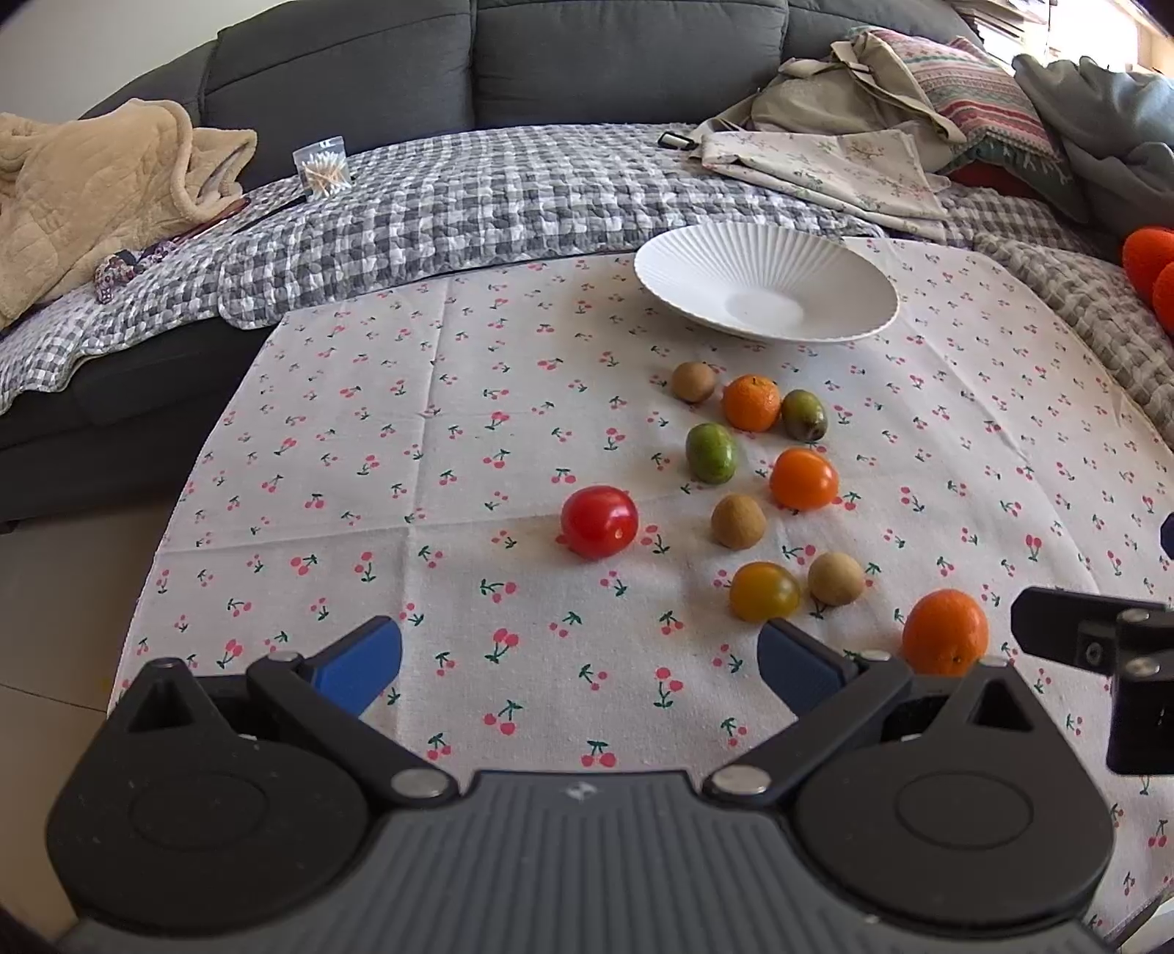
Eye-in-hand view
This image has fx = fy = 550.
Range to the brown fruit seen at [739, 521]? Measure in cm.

The camera is separated from the brown fruit seen at [739, 521] by 25.8 cm.

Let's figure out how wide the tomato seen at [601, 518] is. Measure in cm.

The physical width of the tomato seen at [601, 518] comes out to 3.7 cm.

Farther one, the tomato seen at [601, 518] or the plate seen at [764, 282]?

Between the plate seen at [764, 282] and the tomato seen at [601, 518], the one that lies farther from the camera is the plate.

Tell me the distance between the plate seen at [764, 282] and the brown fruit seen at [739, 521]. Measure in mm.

The direct distance between the plate seen at [764, 282] and the brown fruit seen at [739, 521] works out to 285 mm.

